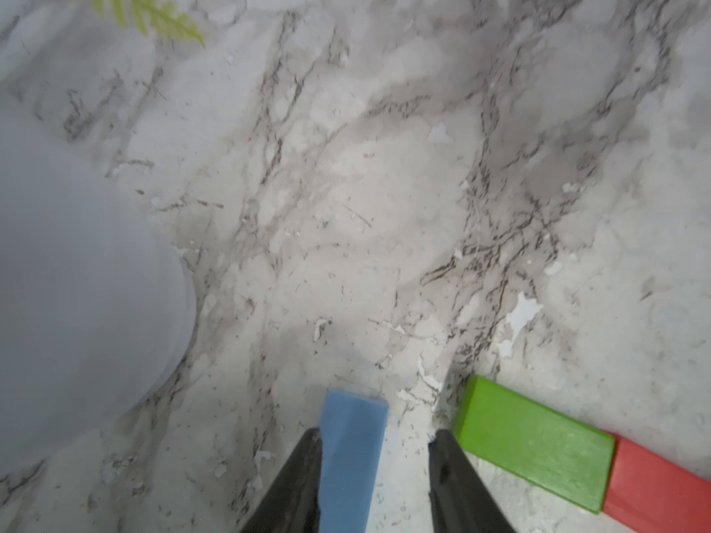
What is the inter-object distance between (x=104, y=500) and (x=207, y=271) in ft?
0.359

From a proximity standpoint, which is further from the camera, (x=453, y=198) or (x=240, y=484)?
(x=453, y=198)

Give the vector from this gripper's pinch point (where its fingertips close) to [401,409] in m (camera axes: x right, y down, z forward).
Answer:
(0.017, 0.013, 0.049)

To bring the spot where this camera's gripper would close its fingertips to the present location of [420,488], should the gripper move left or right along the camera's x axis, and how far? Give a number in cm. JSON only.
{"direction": "right", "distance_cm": 2.4}

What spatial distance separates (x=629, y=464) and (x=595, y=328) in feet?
0.185

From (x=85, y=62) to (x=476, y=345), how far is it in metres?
0.299

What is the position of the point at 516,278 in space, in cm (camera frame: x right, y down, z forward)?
(8.6, 0.6, 15.4)

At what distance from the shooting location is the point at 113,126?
199 millimetres

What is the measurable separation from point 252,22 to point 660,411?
318 mm

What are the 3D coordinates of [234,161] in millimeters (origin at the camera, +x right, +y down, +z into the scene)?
(-72, -59, 186)

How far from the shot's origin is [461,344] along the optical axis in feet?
0.486

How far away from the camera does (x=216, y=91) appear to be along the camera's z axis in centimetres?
20.0

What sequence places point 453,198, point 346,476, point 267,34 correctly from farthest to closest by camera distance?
point 267,34 > point 453,198 > point 346,476

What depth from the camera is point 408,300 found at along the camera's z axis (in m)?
0.156

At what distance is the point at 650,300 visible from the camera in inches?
5.71

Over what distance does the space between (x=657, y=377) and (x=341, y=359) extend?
0.509 ft

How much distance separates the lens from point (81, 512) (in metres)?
0.146

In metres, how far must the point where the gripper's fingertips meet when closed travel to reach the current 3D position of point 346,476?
0.042

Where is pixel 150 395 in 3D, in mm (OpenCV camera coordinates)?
(-102, 61, 156)

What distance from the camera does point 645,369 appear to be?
0.137 metres

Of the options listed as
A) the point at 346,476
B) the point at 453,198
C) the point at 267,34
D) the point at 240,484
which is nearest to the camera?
the point at 346,476

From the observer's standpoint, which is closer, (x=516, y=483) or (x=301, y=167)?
(x=516, y=483)

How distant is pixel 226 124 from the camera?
0.634ft

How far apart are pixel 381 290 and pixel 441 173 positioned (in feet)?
0.242

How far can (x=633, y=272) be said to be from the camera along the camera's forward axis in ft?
0.489

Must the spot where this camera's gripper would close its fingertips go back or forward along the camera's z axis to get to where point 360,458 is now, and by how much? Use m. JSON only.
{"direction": "forward", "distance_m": 0.030}

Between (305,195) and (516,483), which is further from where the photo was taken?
(305,195)
